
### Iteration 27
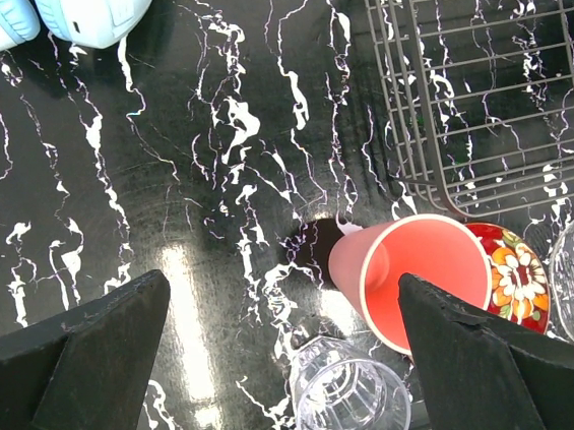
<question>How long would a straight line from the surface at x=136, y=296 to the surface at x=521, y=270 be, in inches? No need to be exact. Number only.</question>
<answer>15</answer>

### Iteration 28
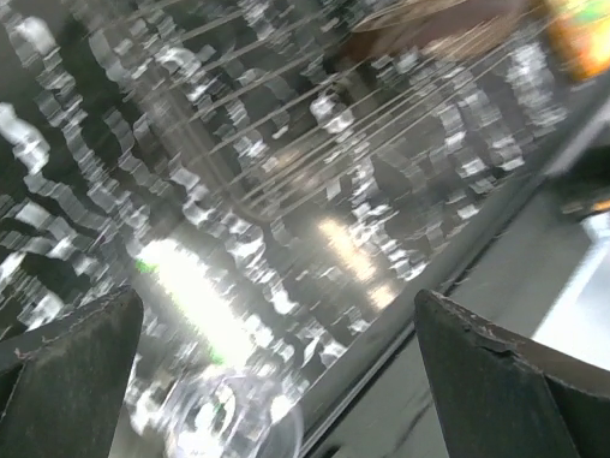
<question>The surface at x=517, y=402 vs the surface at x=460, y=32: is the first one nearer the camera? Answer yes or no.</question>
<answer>yes</answer>
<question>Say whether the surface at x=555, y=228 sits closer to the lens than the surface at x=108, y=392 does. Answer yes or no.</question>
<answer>no</answer>
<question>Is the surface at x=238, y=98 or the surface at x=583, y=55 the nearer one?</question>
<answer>surface at x=238, y=98</answer>
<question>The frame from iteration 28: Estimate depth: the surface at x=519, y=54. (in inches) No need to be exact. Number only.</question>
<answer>24</answer>

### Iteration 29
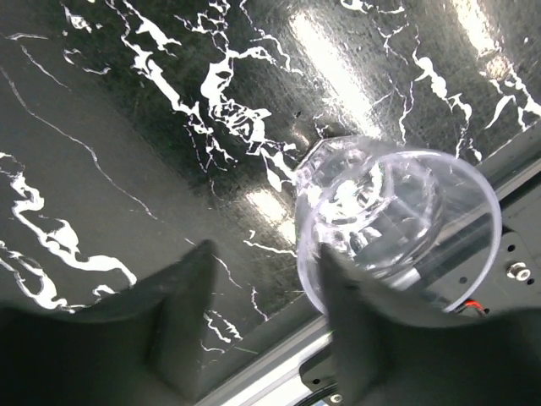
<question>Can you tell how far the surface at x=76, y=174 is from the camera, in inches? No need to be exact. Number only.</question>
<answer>8</answer>
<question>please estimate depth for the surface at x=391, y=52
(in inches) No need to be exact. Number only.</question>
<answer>7</answer>
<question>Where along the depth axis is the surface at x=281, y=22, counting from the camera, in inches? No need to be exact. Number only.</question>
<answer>7</answer>
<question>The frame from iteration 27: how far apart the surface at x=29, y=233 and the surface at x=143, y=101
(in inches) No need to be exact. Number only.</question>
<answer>6</answer>

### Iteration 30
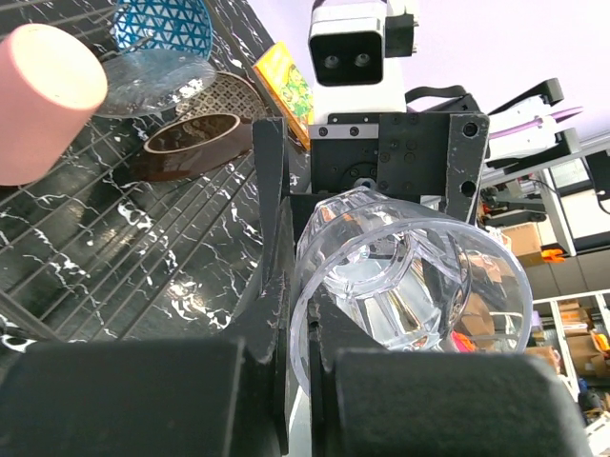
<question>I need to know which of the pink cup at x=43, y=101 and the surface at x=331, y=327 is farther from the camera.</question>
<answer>pink cup at x=43, y=101</answer>
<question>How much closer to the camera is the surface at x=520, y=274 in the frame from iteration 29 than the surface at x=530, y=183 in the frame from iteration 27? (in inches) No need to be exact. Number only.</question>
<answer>5</answer>
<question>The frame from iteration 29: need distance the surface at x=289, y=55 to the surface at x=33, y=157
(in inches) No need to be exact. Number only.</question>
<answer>6</answer>
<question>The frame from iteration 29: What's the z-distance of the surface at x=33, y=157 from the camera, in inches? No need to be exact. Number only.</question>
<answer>7</answer>
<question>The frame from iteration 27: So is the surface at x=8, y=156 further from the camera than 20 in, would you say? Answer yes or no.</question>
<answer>no</answer>
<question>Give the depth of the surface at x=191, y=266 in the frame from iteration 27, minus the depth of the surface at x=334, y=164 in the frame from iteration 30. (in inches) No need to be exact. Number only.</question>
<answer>4</answer>
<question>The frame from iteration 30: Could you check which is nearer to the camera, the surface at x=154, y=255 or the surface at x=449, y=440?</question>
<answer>surface at x=449, y=440</answer>
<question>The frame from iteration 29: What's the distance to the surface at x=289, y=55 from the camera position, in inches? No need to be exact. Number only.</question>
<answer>7</answer>
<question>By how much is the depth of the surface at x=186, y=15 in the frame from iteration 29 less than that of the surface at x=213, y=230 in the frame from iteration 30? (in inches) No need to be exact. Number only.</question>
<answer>14</answer>
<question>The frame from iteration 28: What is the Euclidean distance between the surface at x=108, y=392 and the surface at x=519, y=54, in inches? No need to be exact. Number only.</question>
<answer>26</answer>
